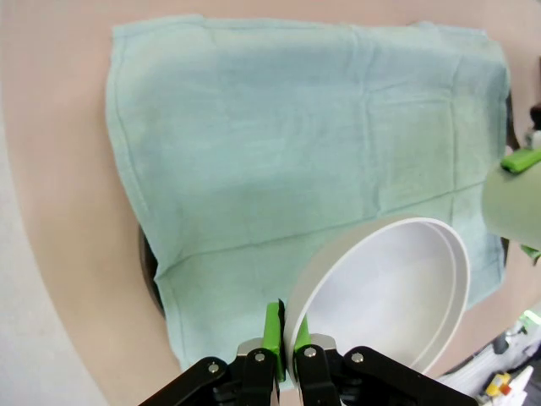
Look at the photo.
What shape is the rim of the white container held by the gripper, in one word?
Round
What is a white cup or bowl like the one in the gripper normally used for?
Holding food or drink
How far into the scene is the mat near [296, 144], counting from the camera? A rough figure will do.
roughly 0.23 m
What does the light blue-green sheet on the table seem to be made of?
It seems to be made of woven fabric.
